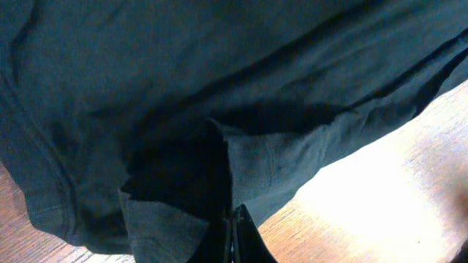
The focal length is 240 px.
**Question:** How close are the fingertips to the T-shirt at pixel <219, 73>, distance-wise? I need it in meters.
**Answer:** 0.104

